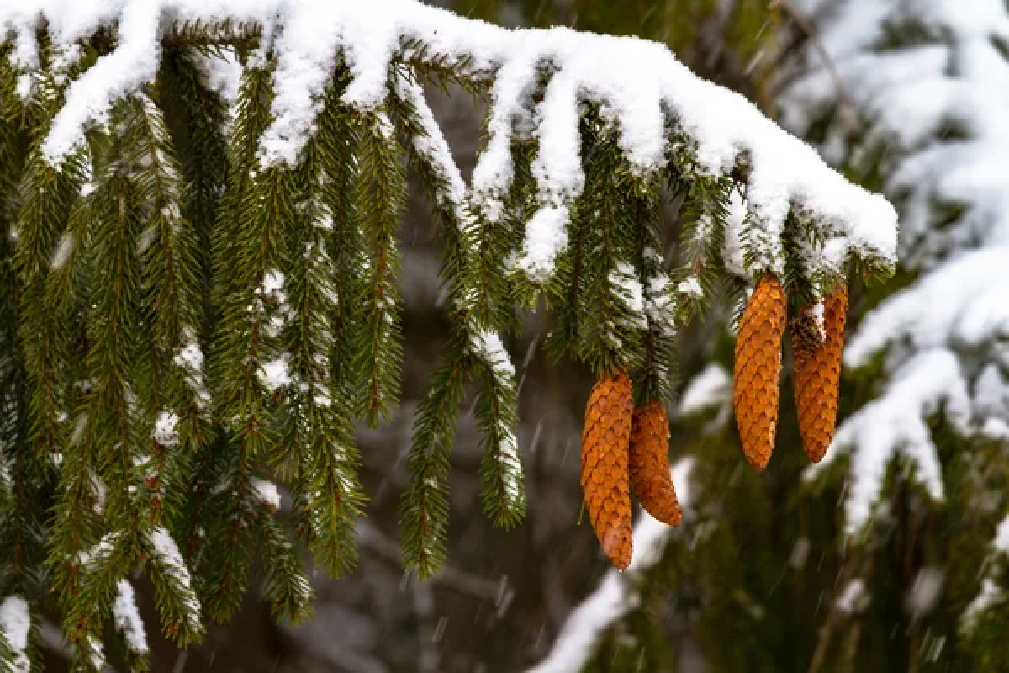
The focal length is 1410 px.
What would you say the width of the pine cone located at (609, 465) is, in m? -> I'd put it at 0.027m.
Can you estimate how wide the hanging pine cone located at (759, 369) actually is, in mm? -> Maybe 26mm.
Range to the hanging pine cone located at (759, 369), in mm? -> Estimated at 844mm.
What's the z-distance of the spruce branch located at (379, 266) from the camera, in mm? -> Estimated at 956mm.
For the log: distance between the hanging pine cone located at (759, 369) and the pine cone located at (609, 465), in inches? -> About 4.3in, straight-line.
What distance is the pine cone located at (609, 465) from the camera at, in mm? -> Looks like 863mm.
